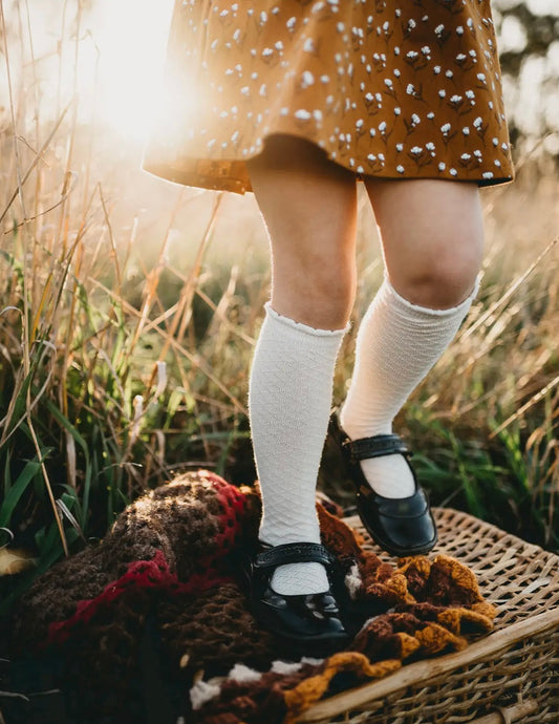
Along the viewing direction, how far away is the shoe strap near (x=294, y=555)?
Answer: around 731 millimetres
need distance the black mary jane shoe near (x=381, y=510) to the knee-high sock near (x=291, y=435)
Answer: around 147 millimetres
100 millimetres of clearance, enough for the black mary jane shoe near (x=381, y=510)? (yes/no)
Answer: yes
How wide is the knee-high sock near (x=291, y=435) from the gripper's point of view?
Answer: around 57 millimetres
How much distance separates the camera from the knee-high sock near (x=291, y=435)?
Answer: around 732 millimetres
The black mary jane shoe near (x=381, y=510) is how far from the camera?
Answer: around 830 millimetres
Give your best guess for how wide the shoe strap near (x=294, y=555) is.
Answer: around 15 millimetres
